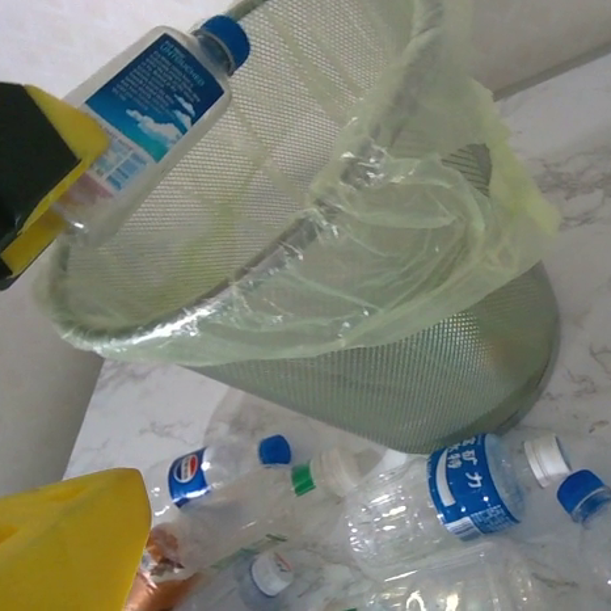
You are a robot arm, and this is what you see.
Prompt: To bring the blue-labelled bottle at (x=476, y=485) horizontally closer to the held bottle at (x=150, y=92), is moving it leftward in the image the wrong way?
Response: no

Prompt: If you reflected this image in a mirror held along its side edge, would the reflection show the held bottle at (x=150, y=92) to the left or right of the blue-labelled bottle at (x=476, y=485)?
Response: right

